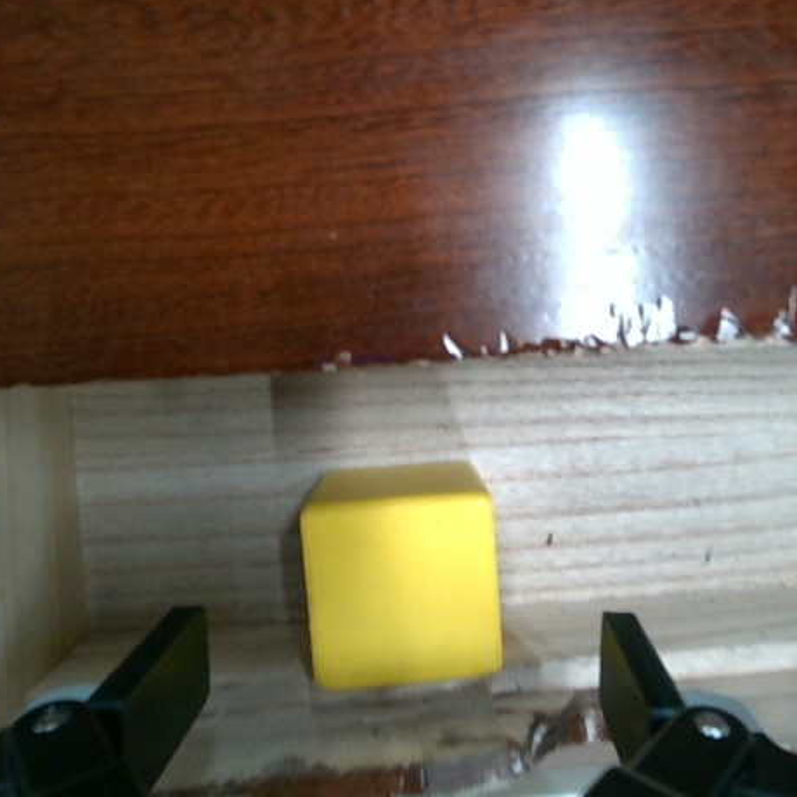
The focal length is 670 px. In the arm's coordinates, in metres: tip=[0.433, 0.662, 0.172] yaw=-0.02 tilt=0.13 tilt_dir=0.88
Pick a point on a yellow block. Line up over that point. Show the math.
Yellow block: pixel (399, 541)
Spot straight below the gripper: (409, 614)
Offset right in the image ≈ -0.002 m
Offset up in the image ≈ 0.019 m
Image right, in the arm's axes = (cos(yaw), sin(yaw)) = (cos(-0.02), sin(-0.02)) = (1.000, -0.020)
Image up, in the arm's axes = (-sin(yaw), cos(yaw)) = (0.020, 1.000)
Move = offset right × image right + offset up × image up = -0.002 × (1.000, -0.020) + 0.019 × (0.020, 1.000) = (-0.002, 0.019) m
New position = tip + move = (0.433, 0.662) + (-0.002, 0.019) = (0.431, 0.681) m
Distance to move = √((-0.002)² + 0.019²) = 0.019 m
Lined up already (within 0.02 m)? 0.019 < 0.02, so yes
